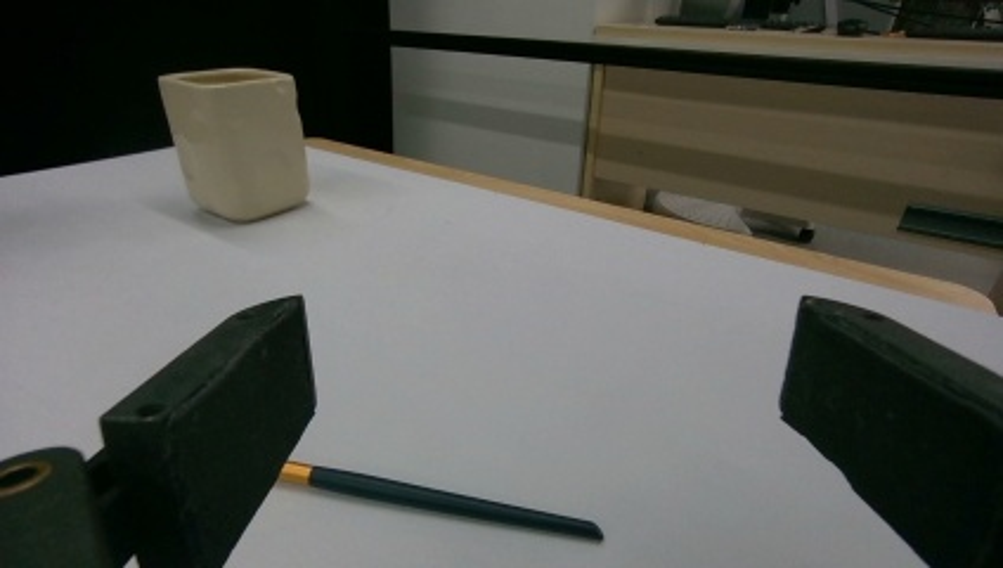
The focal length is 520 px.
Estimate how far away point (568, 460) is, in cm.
20.8
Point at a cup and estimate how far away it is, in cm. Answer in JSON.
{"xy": [240, 143], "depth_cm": 38.5}
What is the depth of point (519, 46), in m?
1.184
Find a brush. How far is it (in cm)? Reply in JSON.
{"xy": [443, 498], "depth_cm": 18.5}
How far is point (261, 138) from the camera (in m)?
0.397
